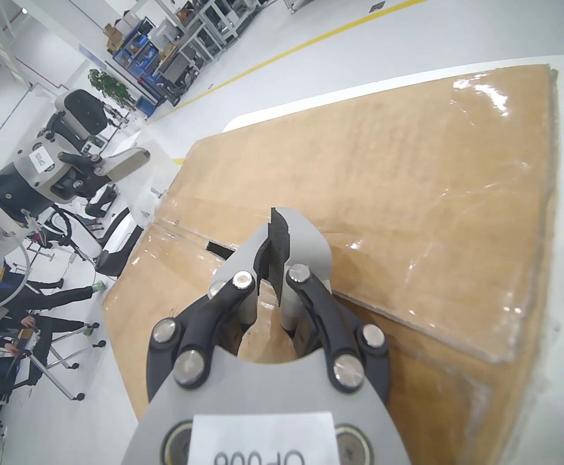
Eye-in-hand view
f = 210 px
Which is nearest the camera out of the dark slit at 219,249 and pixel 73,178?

That would be the dark slit at 219,249.

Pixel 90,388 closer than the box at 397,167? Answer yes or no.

No.

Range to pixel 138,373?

The camera is 15.5 cm from pixel 138,373.

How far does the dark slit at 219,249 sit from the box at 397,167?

I get 12.9 cm.

